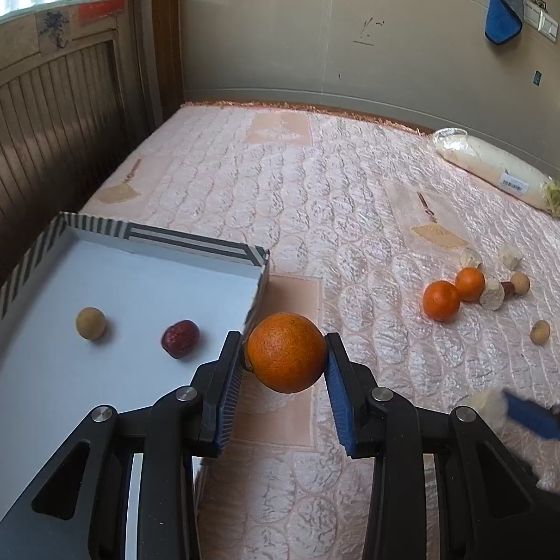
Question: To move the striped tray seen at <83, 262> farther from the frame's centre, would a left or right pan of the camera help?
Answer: right

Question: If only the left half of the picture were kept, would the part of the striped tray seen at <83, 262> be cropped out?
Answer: no

